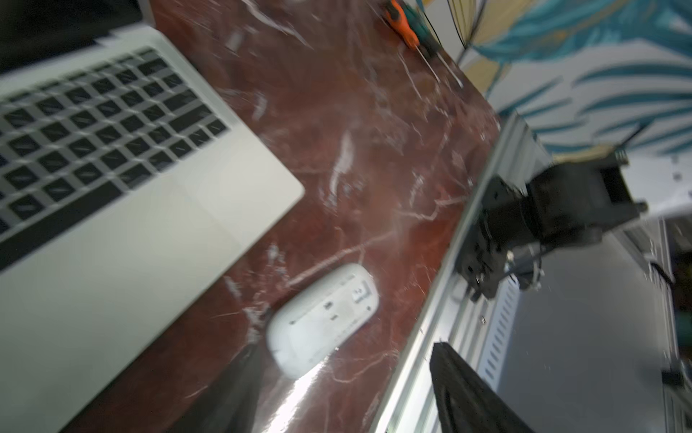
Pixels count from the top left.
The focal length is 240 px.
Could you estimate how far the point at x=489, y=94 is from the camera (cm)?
approximately 54.6 cm
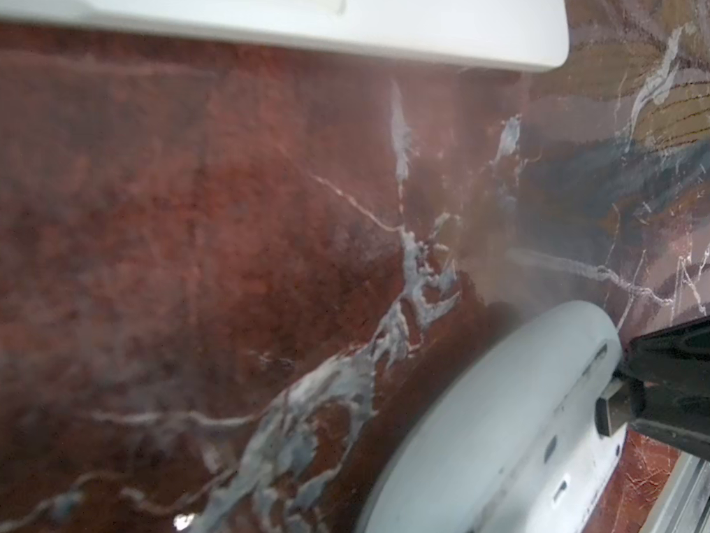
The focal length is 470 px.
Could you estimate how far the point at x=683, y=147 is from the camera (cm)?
approximately 23.0 cm
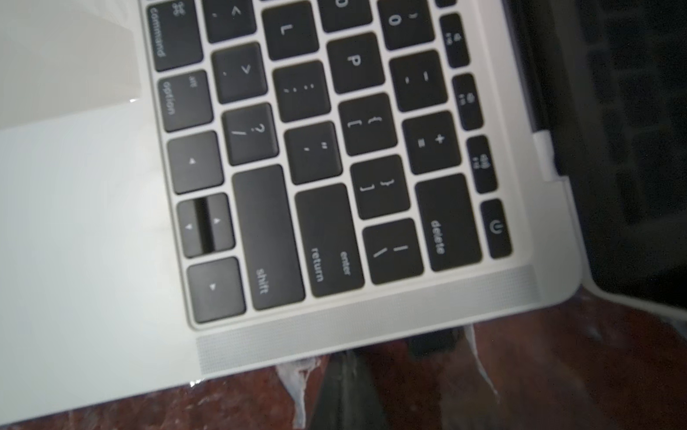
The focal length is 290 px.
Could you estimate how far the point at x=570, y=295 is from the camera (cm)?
approximately 8.9 cm
